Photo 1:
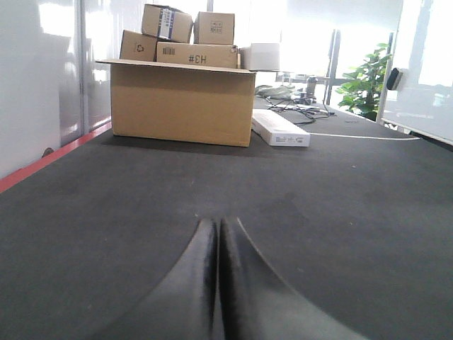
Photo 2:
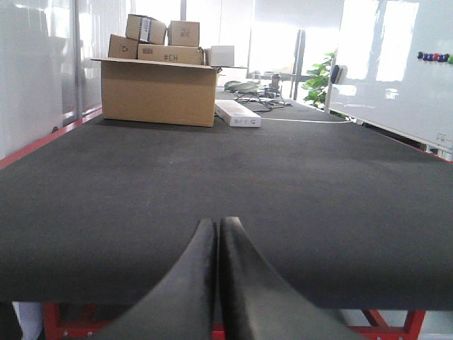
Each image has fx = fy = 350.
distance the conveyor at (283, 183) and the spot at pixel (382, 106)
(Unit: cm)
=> 106.2
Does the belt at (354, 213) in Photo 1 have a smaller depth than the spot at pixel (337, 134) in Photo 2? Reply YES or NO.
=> YES
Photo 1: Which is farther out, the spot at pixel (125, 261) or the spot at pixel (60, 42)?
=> spot at pixel (60, 42)
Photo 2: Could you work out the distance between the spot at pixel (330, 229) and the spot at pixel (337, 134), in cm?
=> 94.0
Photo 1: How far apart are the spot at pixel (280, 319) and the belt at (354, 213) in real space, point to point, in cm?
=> 65.9
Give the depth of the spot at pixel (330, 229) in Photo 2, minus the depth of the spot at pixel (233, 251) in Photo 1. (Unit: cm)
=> 51.2
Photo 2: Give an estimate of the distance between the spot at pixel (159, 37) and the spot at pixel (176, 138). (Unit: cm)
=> 45.5
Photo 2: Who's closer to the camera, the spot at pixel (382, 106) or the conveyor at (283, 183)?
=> conveyor at (283, 183)
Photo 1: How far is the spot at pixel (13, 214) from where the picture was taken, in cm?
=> 56.6
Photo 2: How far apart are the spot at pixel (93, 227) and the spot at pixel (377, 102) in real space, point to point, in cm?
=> 151.9
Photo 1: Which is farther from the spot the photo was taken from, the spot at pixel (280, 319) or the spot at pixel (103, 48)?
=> spot at pixel (103, 48)
